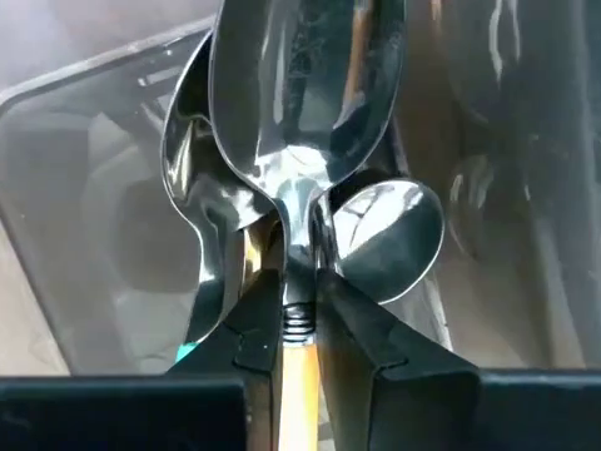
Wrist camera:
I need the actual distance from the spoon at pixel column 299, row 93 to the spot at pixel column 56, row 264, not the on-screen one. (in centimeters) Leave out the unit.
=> 9.6
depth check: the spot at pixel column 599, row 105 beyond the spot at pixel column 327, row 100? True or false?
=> true
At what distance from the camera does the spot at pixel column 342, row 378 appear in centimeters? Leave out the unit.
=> 7.7
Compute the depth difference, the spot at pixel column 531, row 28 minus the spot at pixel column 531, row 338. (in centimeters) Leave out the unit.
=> -2.1
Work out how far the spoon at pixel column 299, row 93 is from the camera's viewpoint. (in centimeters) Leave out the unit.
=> 8.9
